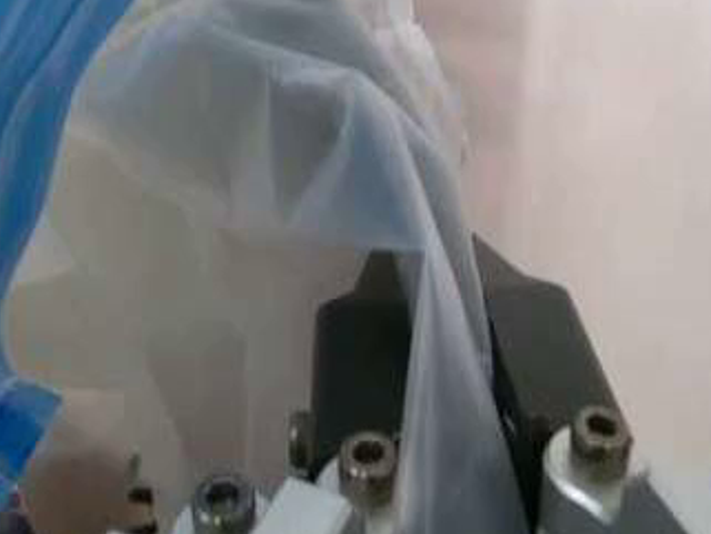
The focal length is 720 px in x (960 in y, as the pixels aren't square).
[request] From the viewpoint of this shot, is point (572,240) under 7 inches away?
[reply] No
[request] What distance separates point (681,54) from point (554,127) in inches?
[reply] 2.7 inches
[request] How far does point (681,54) lie from the point of view of this shot in inches?
[reply] 14.4 inches
[request] How far is point (561,193) from point (537,65) in inches?
[reply] 2.4 inches
[request] Camera-to-point (537,65) range in inches?
[reply] 14.7 inches
[request] What distance is there between point (656,371) and point (612,145) in inches?
[reply] 4.5 inches
[request] What's the distance from my viewpoint to point (656,371) in inches?
[reply] 17.2 inches
